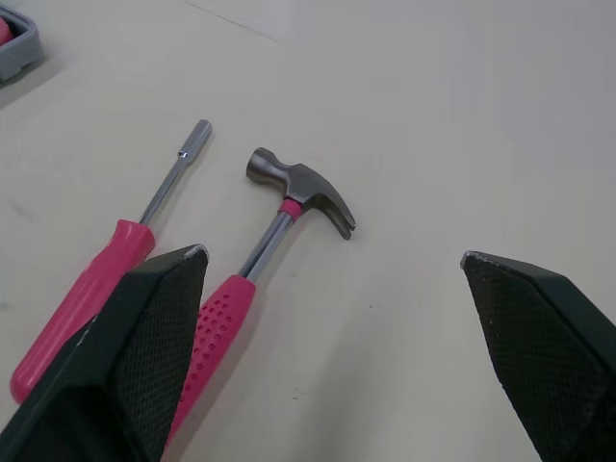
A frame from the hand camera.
In this picture, how far from the camera is the surface at x=166, y=233 in cm? I'd estimate 19.5cm.
In this picture, how far from the camera is the surface at x=320, y=335 in cm? I'd estimate 17.7cm.
In this picture, how far from the camera is the surface at x=192, y=114 in cm? I'd estimate 24.0cm.
In this picture, how far from the camera is the surface at x=57, y=43 in cm? I'd estimate 25.2cm.
In this picture, how far from the camera is the surface at x=368, y=238 in cm? I'd estimate 20.9cm.
